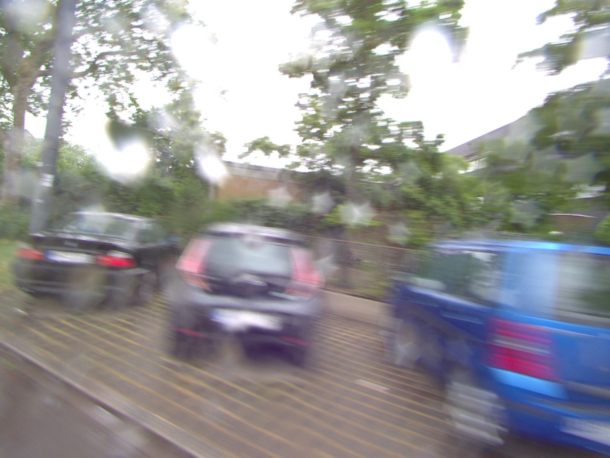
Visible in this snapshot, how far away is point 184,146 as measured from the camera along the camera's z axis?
18451 millimetres

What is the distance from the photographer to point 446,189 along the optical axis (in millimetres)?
18388

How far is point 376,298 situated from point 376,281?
425 millimetres

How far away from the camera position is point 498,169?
7.90m

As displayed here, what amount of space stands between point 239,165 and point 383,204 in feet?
25.7

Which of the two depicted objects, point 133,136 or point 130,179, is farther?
point 133,136

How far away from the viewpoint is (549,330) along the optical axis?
2.56 metres

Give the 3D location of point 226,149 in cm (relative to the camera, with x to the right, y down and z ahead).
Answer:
(-371, -358, 1775)

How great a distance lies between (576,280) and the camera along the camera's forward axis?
379cm

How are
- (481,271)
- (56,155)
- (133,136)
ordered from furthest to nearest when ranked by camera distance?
(133,136), (56,155), (481,271)

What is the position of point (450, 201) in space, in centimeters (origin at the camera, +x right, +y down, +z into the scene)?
(677, -122, 1777)

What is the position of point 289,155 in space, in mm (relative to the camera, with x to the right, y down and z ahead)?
(-754, -3494, 18812)

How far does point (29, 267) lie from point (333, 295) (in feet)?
19.8

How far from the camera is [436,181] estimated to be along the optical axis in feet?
61.3

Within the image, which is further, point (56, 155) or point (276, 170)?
point (276, 170)

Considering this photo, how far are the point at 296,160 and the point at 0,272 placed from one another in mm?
13801

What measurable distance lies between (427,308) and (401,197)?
50.5ft

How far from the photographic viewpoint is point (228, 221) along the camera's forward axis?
37.6 ft

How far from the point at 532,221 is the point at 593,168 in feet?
35.6

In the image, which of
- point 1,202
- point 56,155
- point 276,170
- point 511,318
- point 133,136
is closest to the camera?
point 511,318

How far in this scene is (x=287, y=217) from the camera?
33.6 feet

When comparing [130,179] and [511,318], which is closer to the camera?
[511,318]

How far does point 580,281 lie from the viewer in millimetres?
3795
